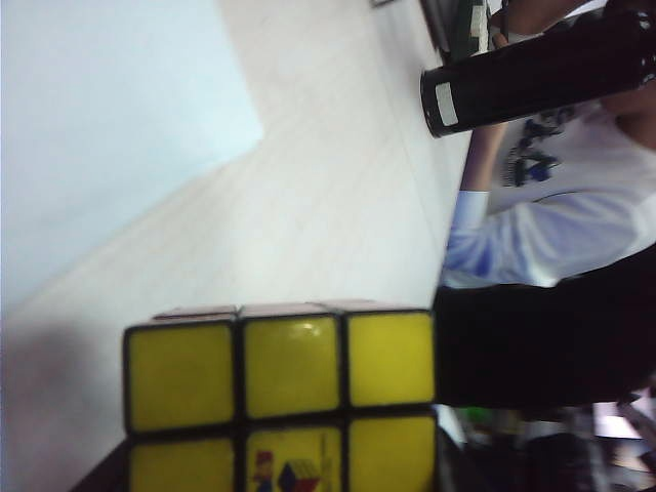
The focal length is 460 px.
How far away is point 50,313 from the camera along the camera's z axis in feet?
0.431

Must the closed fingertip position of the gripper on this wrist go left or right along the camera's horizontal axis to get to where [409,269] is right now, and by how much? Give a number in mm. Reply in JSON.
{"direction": "right", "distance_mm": 72}

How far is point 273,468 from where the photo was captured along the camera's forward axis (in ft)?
0.275

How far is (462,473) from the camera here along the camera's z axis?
3.19 inches

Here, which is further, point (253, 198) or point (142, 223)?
point (253, 198)

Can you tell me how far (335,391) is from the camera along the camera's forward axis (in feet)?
0.286

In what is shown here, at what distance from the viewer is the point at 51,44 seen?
0.143 m

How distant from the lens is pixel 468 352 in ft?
2.686

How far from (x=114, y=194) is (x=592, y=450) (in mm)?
467

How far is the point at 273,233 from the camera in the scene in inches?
9.09

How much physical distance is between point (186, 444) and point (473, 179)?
69.8 centimetres

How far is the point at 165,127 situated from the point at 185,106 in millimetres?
16

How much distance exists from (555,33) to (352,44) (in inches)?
7.95

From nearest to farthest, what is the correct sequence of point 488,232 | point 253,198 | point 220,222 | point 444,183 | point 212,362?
point 212,362, point 220,222, point 253,198, point 444,183, point 488,232

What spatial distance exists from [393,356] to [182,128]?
0.139 metres

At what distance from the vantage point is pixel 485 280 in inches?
30.83

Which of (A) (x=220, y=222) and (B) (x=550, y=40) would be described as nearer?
(A) (x=220, y=222)

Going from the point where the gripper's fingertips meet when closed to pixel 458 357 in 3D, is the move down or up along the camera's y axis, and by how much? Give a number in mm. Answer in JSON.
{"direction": "down", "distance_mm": 157}

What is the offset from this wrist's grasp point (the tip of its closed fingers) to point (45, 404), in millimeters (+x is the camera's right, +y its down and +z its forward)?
(-70, 5, 32)

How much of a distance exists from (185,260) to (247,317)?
0.334ft

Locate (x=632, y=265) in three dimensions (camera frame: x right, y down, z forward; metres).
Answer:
(0.444, 0.028, 0.701)

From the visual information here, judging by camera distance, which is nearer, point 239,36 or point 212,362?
point 212,362

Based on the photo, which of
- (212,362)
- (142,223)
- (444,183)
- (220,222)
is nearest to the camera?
(212,362)

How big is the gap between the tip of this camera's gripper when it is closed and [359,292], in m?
0.216

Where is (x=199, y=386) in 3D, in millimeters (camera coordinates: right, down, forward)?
(-24, 25, 82)

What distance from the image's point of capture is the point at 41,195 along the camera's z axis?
13.4 cm

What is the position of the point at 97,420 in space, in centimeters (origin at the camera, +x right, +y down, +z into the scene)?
(-7.1, 5.2, 14.0)
